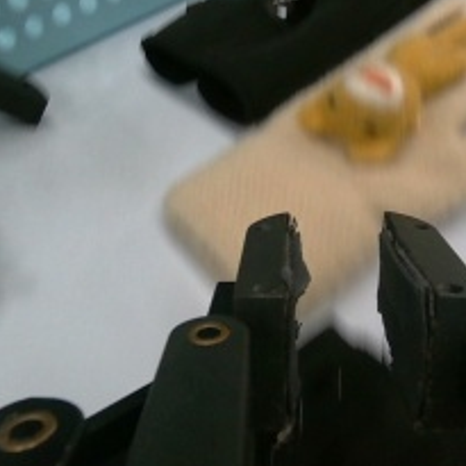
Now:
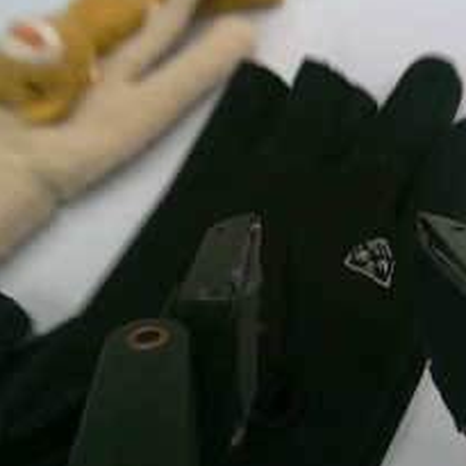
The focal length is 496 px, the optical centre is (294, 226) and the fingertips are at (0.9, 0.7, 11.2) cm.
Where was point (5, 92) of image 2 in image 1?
[336, 129]
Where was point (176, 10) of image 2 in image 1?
out of view
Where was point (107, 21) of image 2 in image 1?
[433, 71]
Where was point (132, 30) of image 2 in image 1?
[452, 82]
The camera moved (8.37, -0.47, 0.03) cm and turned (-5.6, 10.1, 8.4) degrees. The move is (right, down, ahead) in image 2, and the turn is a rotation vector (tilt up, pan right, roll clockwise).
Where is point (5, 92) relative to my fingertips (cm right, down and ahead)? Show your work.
In image 1: (336, 129)
Lens distortion: small
With the camera's turn undone = (336, 129) rotated by (5.6, -10.1, -8.4) degrees = (230, 78)
Parallax in x = 230 - 5 = 225 px
Pixels from centre = 230 - 294 = -64 px
Depth = (focal length * move right - pixels from centre * move ahead) / parallax = (496 * 8.37 - (-64) * 0.03) / 225 = (4151.52 - (-1.92)) / 225 = 4153.44 / 225 = 18.5 cm
Right of the camera = (x - centre x) * depth / focal length = (5 - 294) * 18.5 / 496 = -10.8 cm
Down from the camera = (y - centre y) * depth / focal length = (92 - 226) * 18.5 / 496 = -5.0 cm
Offset = (right, down, depth) - fingertips = (-10.8, -5.0, 18.5) - (0.9, 0.7, 11.2) = (-11.7, -5.7, 7.3) cm
Between the fingers? no
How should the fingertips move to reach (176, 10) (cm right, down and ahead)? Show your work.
In image 1: out of view, so can't triangulate
Depth by eye ≈ 19.7 cm
Right of the camera = (x - centre x) * depth / focal length = (176 - 294) * 19.7 / 496 = -4.7 cm
Down from the camera = (y - centre y) * depth / focal length = (10 - 226) * 19.7 / 496 = -8.6 cm
Offset = (right, down, depth) - fingertips = (-4.7, -8.6, 19.7) - (0.9, 0.7, 11.2) = (-5.6, -9.3, 8.5) cm
Between the fingers? no
